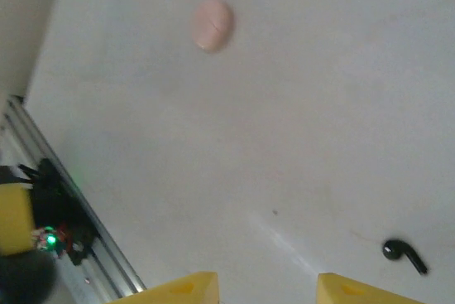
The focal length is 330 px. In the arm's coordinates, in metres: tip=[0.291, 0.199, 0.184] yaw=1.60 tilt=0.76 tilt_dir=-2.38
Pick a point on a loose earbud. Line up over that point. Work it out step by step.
Loose earbud: pixel (395, 248)
Spot straight below the gripper: (390, 231)
Error right in the picture ≈ 0.004 m
Error up in the picture ≈ -0.010 m
Picture right, in the arm's axes = (cos(yaw), sin(yaw)) = (cos(1.60), sin(1.60)) = (-0.029, 1.000)
Picture up, in the arm's axes = (-sin(yaw), cos(yaw)) = (-1.000, -0.029)
Move = error right × picture right + error up × picture up = 0.004 × (-0.029, 1.000) + (-0.010) × (-1.000, -0.029) = (0.010, 0.004) m
Target = tip + move = (0.291, 0.199) + (0.010, 0.004) = (0.301, 0.203) m
Length of the move = √(0.010² + 0.004²) = 0.011 m
Lined up before the move (within 0.02 m)? 0.011 < 0.02, so yes
